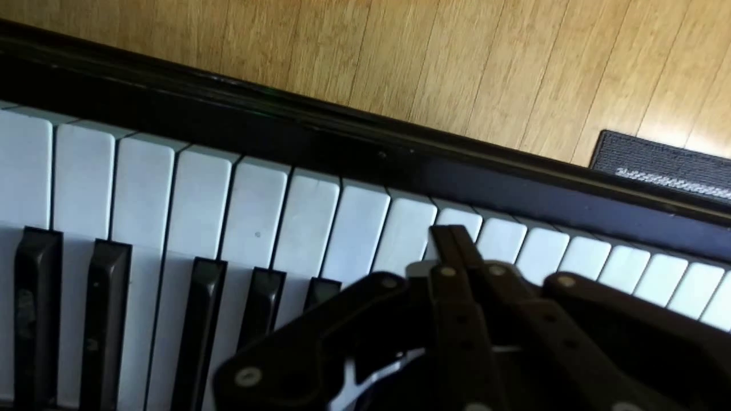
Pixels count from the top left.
Operator: Is the separation between pixel x=704, y=341 and the camera under 19 centimeters? (Y/N)
Robot: Y.
Operator: From where this photo was taken, how far away is pixel x=672, y=125? Roughly is fine. Use a full sentence.
Robot: In this image, the depth of pixel x=672, y=125 is roughly 95 centimeters.
Operator: Can you tell how far pixel x=81, y=274 is from the camera? Roughly is fine. Use a full sentence.
Robot: Pixel x=81, y=274 sits 19 centimeters from the camera.
Operator: Give the depth of pixel x=270, y=274 relative to the camera. Roughly is fine. Use a full sentence.
Robot: Measured from the camera, pixel x=270, y=274 is 19 centimeters away.
Operator: Is pixel x=650, y=88 or pixel x=311, y=365 the nearer one? Use a full sentence.
Robot: Measured from the camera, the closer of pixel x=650, y=88 and pixel x=311, y=365 is pixel x=311, y=365.
